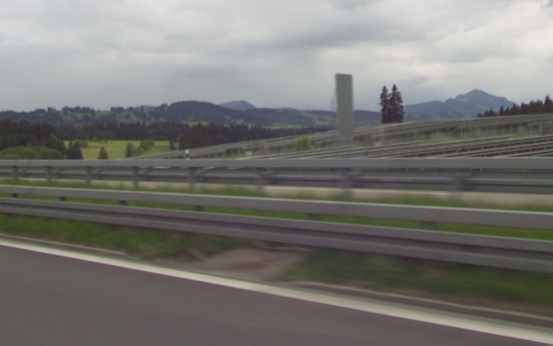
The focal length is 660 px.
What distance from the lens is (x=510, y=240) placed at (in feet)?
21.0

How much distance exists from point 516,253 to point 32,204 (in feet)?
31.7

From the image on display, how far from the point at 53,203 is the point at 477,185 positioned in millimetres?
7578

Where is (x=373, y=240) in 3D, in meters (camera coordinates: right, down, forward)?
(1.10, 0.75, 7.54)

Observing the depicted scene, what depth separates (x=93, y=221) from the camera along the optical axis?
37.5 ft

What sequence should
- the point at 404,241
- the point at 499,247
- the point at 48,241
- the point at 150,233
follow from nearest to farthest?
1. the point at 499,247
2. the point at 404,241
3. the point at 150,233
4. the point at 48,241

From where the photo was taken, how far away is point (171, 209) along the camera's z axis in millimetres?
11477

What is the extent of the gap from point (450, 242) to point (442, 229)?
1.09m

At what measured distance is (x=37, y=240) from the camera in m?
11.9

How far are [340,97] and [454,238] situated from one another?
26463 millimetres

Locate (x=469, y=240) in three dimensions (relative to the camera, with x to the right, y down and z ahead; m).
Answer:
(1.96, 0.66, 6.68)

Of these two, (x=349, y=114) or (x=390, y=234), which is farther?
(x=349, y=114)

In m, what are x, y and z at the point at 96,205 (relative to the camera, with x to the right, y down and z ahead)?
(-3.10, 0.55, 11.47)

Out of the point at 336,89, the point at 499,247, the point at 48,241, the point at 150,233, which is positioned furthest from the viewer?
the point at 336,89

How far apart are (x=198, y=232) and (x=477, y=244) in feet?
14.3

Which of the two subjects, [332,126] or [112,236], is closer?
[112,236]

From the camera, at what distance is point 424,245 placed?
710 centimetres

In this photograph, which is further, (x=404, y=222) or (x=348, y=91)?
(x=348, y=91)

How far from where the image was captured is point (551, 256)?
6.20 metres

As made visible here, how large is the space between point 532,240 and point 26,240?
9139 millimetres

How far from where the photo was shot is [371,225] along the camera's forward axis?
8859 mm

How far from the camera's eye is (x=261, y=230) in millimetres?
8836

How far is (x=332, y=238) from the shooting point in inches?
312
